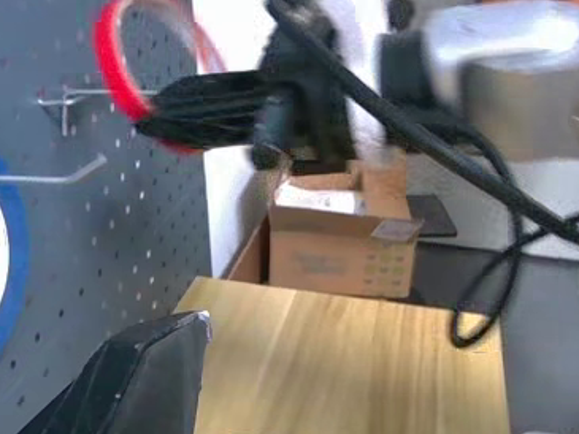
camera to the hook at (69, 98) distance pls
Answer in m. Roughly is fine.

It's 0.37 m away.

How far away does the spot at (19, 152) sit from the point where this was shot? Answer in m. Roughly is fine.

0.33 m, roughly.

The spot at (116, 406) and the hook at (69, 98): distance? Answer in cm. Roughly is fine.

It's about 32 cm.

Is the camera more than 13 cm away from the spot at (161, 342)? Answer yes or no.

no

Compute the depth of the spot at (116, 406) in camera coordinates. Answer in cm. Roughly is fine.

Depth: 7 cm.

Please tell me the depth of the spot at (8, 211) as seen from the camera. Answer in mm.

Roughly 313 mm.

